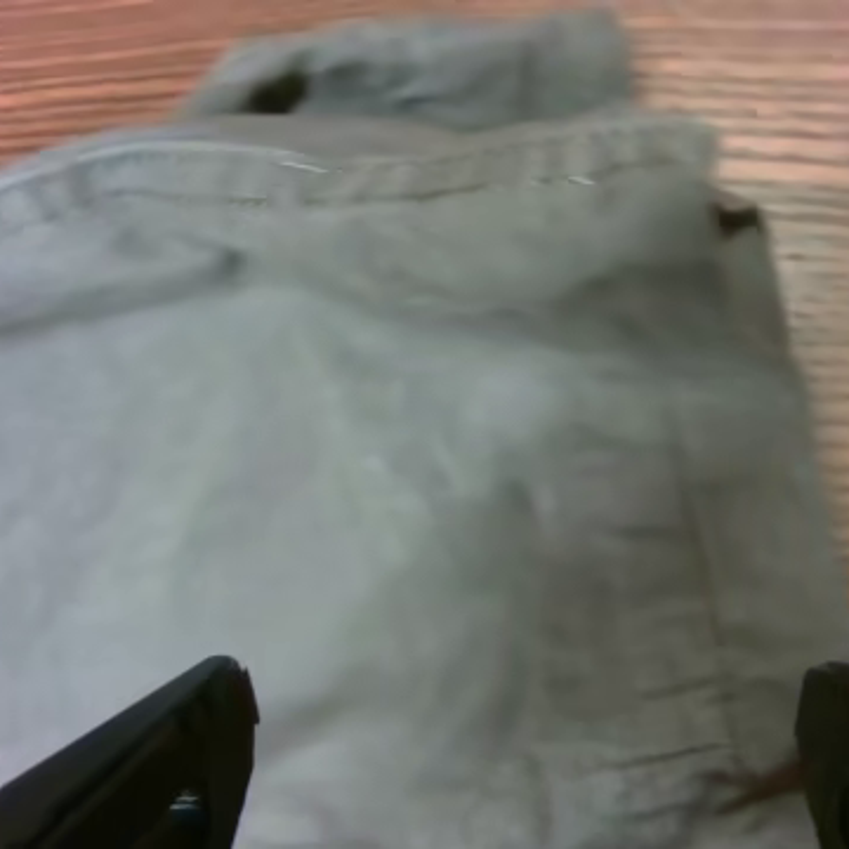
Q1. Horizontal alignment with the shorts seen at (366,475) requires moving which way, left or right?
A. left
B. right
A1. A.

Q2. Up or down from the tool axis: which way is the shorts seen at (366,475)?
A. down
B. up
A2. A.

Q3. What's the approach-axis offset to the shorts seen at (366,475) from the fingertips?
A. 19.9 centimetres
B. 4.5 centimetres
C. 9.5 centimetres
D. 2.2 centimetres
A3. C.

